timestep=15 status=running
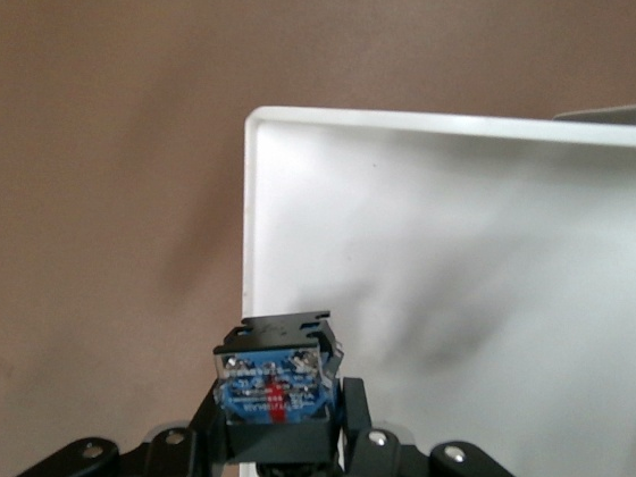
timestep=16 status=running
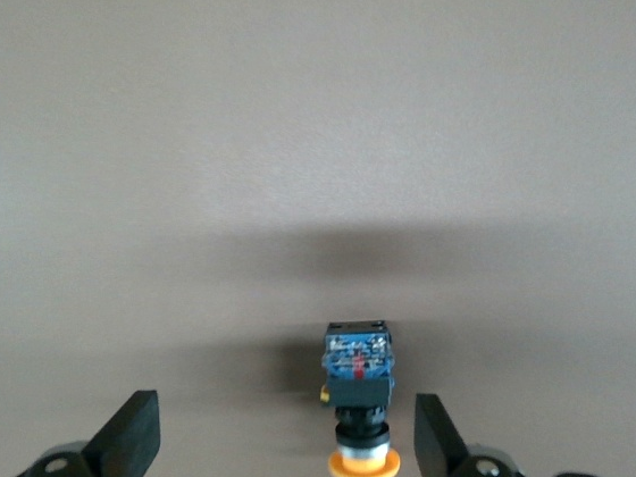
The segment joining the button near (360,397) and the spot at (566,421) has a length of 122 millimetres.
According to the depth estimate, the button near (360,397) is 221 millimetres from the camera.
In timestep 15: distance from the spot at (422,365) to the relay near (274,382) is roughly 106 millimetres
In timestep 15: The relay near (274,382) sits 127 millimetres from the camera.
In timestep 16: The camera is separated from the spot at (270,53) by 243 millimetres.
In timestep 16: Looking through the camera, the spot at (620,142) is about 232 millimetres away.
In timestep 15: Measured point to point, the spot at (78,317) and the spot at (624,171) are 522 millimetres apart.
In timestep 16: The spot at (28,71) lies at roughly 254 millimetres from the camera.
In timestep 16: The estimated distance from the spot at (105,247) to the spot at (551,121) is 260 millimetres.
